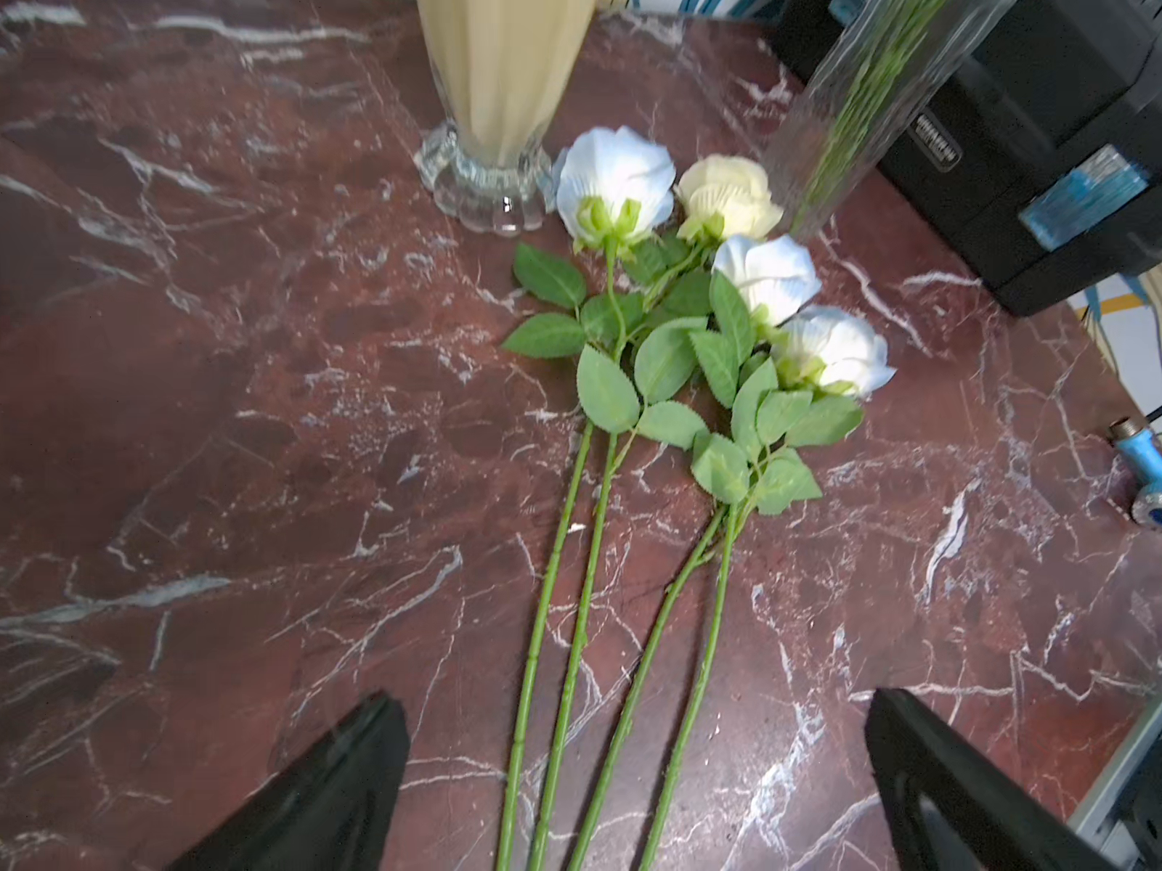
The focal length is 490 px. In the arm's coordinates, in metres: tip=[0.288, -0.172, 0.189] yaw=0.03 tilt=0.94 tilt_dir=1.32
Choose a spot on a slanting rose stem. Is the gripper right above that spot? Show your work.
Slanting rose stem: at (732, 518)
Going straight down, the gripper lands at: (512, 684)
Error right in the picture: about 0.125 m
Error up in the picture: about 0.087 m
Picture right, in the arm's axes = (cos(yaw), sin(yaw)) = (cos(0.03), sin(0.03)) = (1.000, 0.030)
Picture up, in the arm's axes = (-sin(yaw), cos(yaw)) = (-0.030, 1.000)
Move = error right * picture right + error up * picture up = 0.125 * (1.000, 0.030) + 0.087 * (-0.030, 1.000) = (0.122, 0.091) m
New position = tip + move = (0.288, -0.172) + (0.122, 0.091) = (0.410, -0.081) m
Length of the move = sqrt(0.122^2 + 0.091^2) = 0.152 m
Lined up (within 0.02 m)? 0.152 >= 0.02, so no
